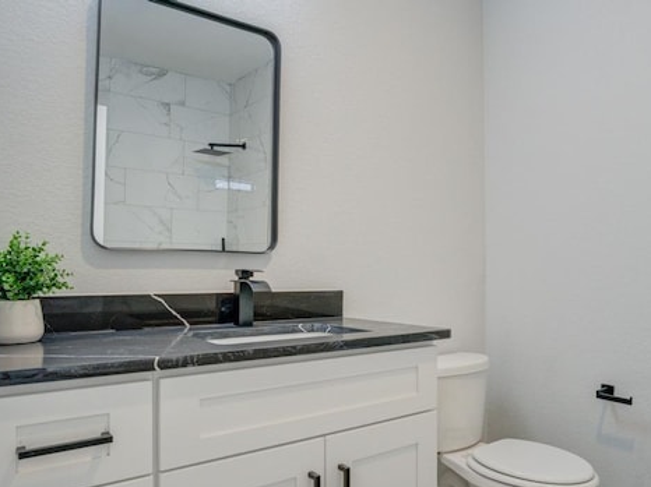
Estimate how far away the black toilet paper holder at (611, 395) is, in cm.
200.8
